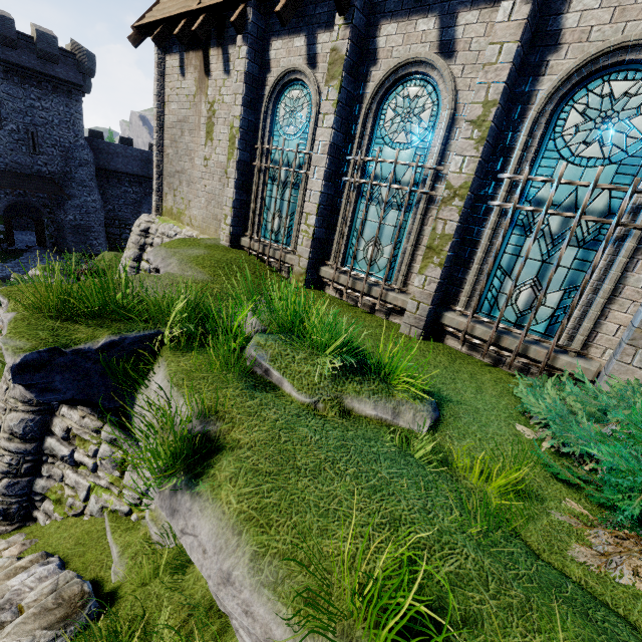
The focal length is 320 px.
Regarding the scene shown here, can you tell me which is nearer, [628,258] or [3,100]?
[628,258]

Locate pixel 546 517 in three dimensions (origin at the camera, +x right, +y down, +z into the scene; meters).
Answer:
(2.12, 1.84, 3.02)

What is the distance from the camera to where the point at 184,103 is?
1010cm

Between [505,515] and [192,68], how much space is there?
500 inches

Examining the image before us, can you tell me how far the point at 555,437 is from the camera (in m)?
3.55

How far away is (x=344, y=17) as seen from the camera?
591 centimetres

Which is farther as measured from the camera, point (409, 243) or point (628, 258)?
point (409, 243)

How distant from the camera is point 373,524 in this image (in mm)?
2484

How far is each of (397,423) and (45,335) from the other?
13.5 feet

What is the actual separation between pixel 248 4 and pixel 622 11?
7129 mm

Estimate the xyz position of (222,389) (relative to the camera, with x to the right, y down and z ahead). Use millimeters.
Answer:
(-1112, 773, 3613)

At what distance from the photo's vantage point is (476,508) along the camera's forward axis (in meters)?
2.85

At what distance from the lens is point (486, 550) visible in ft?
8.02

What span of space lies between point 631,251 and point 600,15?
10.1 ft

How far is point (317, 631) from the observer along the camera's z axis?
1.84 meters

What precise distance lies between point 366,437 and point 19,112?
125 ft

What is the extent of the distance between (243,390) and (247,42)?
27.2 feet

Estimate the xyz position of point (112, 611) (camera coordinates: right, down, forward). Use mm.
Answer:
(-2024, 2824, 3121)

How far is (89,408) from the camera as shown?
4578 mm

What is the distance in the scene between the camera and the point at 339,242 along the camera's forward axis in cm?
724

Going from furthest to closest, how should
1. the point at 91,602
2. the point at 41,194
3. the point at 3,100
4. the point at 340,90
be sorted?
the point at 41,194 → the point at 3,100 → the point at 340,90 → the point at 91,602

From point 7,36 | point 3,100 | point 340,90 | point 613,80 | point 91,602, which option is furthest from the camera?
point 3,100

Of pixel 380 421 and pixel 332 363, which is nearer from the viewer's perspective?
pixel 380 421
